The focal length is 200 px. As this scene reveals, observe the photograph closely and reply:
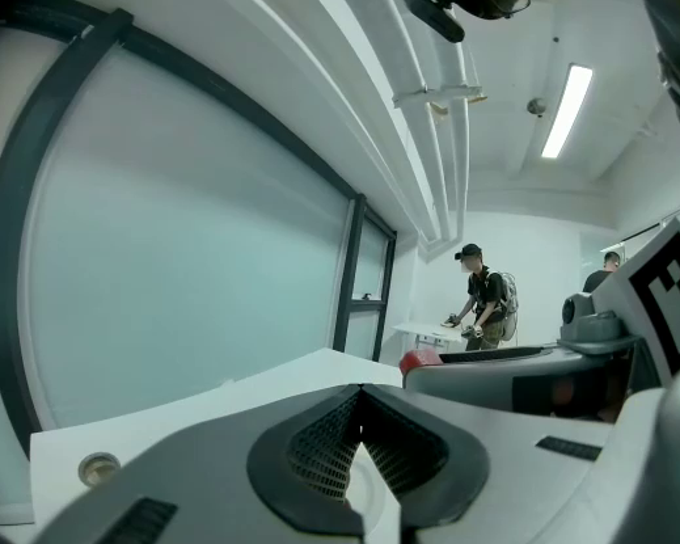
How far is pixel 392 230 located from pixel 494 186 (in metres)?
2.208

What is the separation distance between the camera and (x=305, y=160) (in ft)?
3.650

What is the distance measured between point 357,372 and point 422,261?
8.292 feet

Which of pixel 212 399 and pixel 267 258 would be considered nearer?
pixel 212 399

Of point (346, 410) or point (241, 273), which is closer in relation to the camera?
point (346, 410)

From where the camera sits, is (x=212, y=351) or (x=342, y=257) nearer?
(x=212, y=351)

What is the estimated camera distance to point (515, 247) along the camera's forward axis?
240.2 centimetres

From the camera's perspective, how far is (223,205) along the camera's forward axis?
0.776 m

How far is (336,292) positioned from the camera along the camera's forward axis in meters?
1.524

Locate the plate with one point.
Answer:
[364, 484]

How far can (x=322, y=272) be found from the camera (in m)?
1.392

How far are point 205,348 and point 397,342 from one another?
196.7 cm

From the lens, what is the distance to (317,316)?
137.7cm

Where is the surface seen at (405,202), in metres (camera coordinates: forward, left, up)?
(1.721, -0.587, 0.646)

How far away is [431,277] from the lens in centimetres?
299.8

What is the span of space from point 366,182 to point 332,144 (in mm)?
421

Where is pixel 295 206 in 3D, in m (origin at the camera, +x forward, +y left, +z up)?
(1.121, 0.257, 0.377)

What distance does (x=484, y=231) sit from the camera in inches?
105.78
